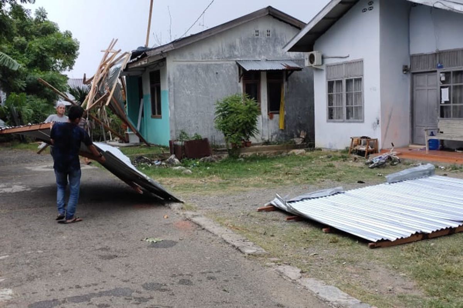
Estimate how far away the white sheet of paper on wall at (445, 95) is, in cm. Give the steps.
Edges: (443, 87), (444, 103)
Physical size ≈ 40.9 cm
Size in pixels = sqrt((444 - 443)^2 + (103 - 87)^2) = 16 px
Focal length ≈ 480 px
Depth = focal length * physical size / size in pixels = 480 * 40.9 / 16 = 1227.0 cm
